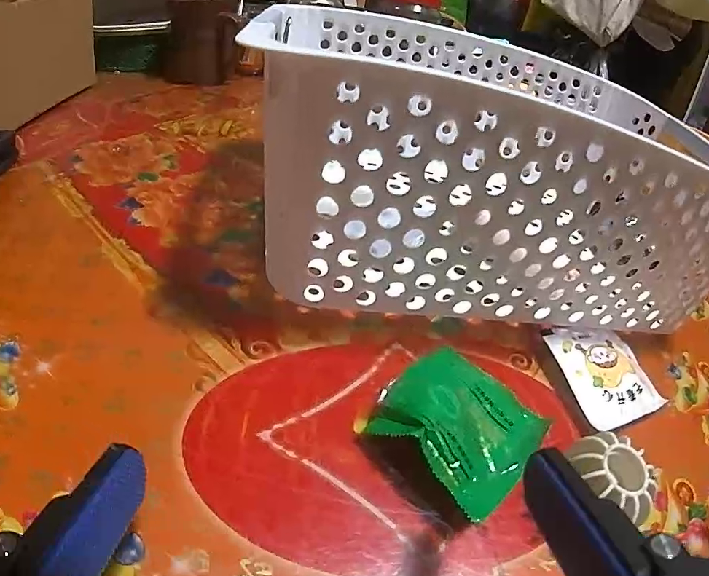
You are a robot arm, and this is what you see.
For this photo, is the green packet at column 452, row 433 or the white cartoon sachet at column 609, row 379 closer to the camera? Reply in plain English. -> The closer one is the green packet.
Hey, which is nearer the camera, the white perforated basket at column 492, row 200 or the point at column 198, row 320? Reply in plain English. -> The white perforated basket at column 492, row 200 is nearer the lens.
Find the depth of the point at column 100, row 357. Roughly is fine. Reply in plain English. -> Its depth is about 173 mm.
For the log: distance between the ridged grey-white ball at column 613, row 477 and the green packet at column 452, row 433? Roughly is fine. Reply in plain English. -> It comes to 64 mm.
Tell me the distance from the camera to the ridged grey-white ball at column 613, row 477. Roughly is fine. Reply in plain English. -> Close to 131 mm.
Which is closer to the camera if you compare the point at column 232, row 282 and the point at column 79, row 87? Reply in plain English. -> The point at column 232, row 282 is closer to the camera.
Is the point at column 705, row 374 further away from the camera than the point at column 667, row 484? Return a boolean. -> true
